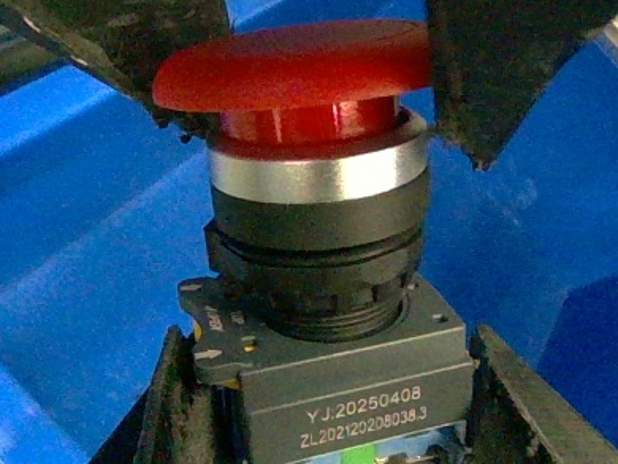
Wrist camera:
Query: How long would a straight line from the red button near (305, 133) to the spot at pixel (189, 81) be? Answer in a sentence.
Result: Taking depth into account, the red button near (305, 133) and the spot at pixel (189, 81) are 1.5 cm apart.
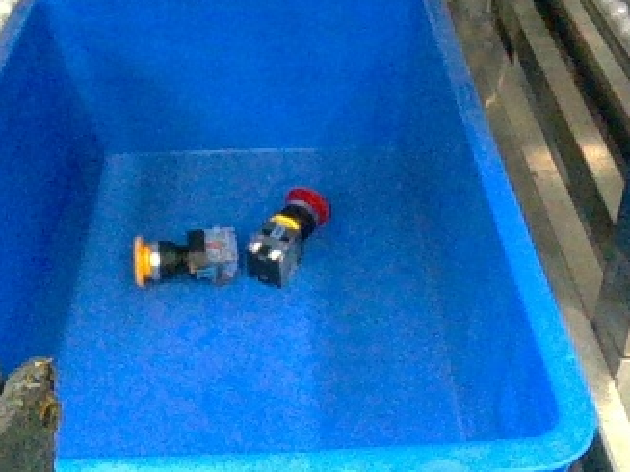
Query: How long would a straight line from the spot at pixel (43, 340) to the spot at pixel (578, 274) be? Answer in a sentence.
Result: Taking depth into account, the spot at pixel (43, 340) and the spot at pixel (578, 274) are 39.6 cm apart.
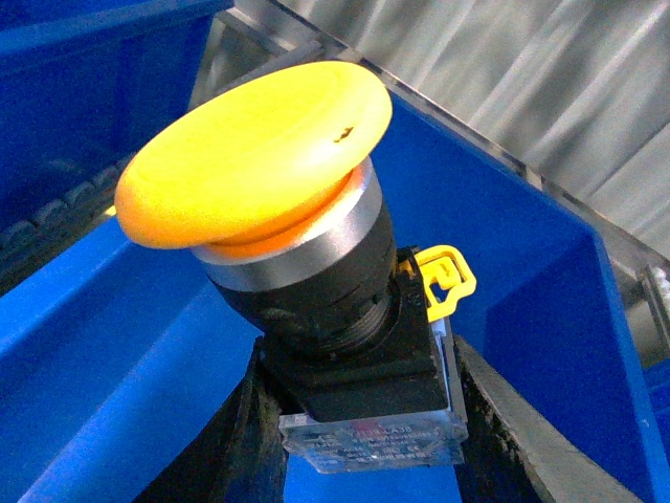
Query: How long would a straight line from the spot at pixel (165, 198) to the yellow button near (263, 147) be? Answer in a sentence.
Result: Taking depth into account, the spot at pixel (165, 198) and the yellow button near (263, 147) are 1.6 cm apart.
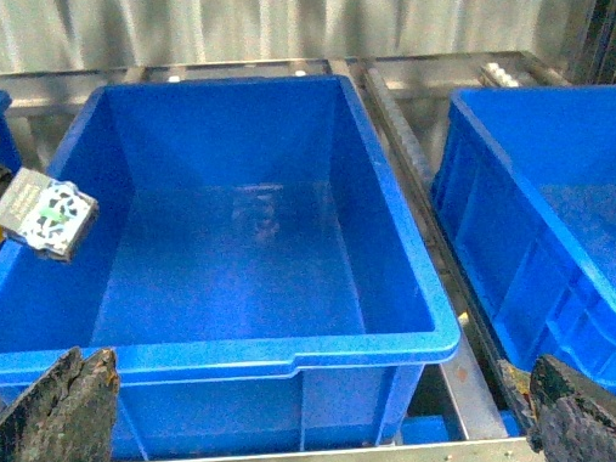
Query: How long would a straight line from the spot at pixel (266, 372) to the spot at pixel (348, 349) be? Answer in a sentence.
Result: Taking depth into account, the spot at pixel (266, 372) and the spot at pixel (348, 349) are 5.5 cm apart.
